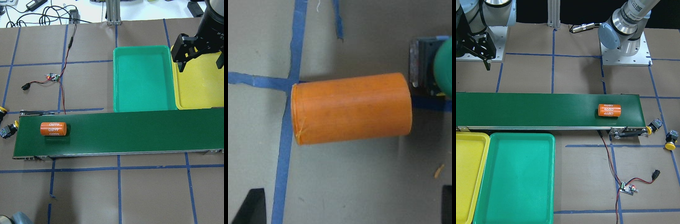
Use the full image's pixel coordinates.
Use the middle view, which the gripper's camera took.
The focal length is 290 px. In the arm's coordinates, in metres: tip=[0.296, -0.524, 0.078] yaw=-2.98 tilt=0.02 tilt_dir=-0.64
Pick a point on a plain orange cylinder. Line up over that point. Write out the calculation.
Plain orange cylinder: pixel (351, 108)
Spot straight below the gripper: (345, 149)
Offset right in the picture ≈ 0.003 m
Offset up in the picture ≈ 0.041 m
Picture right, in the arm's axes = (cos(yaw), sin(yaw)) = (cos(-2.98), sin(-2.98)) = (-0.987, -0.161)
Picture up, in the arm's axes = (-sin(yaw), cos(yaw)) = (0.161, -0.987)
Move = offset right × picture right + offset up × picture up = 0.003 × (-0.987, -0.161) + 0.041 × (0.161, -0.987) = (0.004, -0.041) m
Goal = tip + move = (0.296, -0.524) + (0.004, -0.041) = (0.300, -0.565) m
Length of the move = √(0.004² + (-0.041)²) = 0.041 m
Lined up before moving (within 0.02 m)? 0.041 ≥ 0.02, so no
